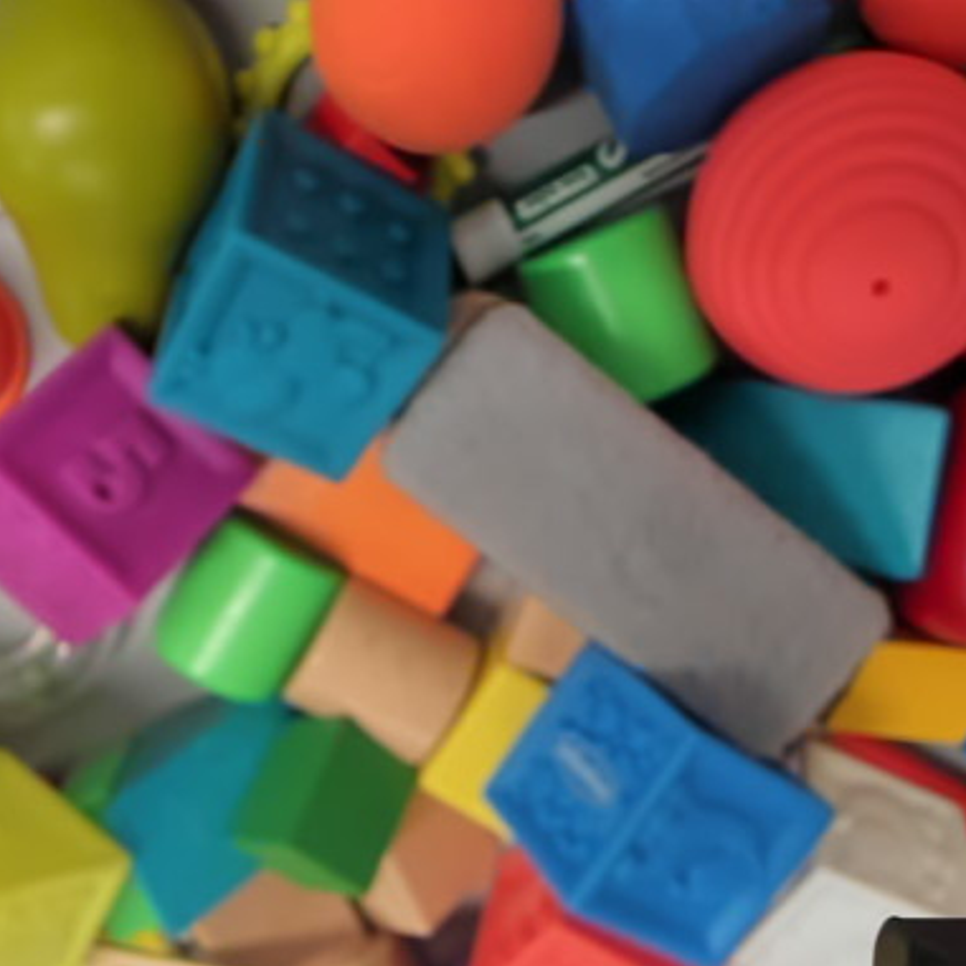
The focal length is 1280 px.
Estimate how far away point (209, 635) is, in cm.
35.3
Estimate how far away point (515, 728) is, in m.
0.36
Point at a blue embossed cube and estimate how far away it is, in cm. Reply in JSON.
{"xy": [313, 295], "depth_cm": 28.6}
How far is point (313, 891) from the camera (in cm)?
39.7
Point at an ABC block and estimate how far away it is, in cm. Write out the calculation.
Position in the image: (87, 493)
Edges: (11, 412), (170, 569)
Size in the image = sqrt((170 - 11)^2 + (569 - 412)^2) = 223 px
True size ≈ 5.3 cm
Depth = focal length * true size / size in the image = 1280 * 5.3 / 223 = 30.4 cm
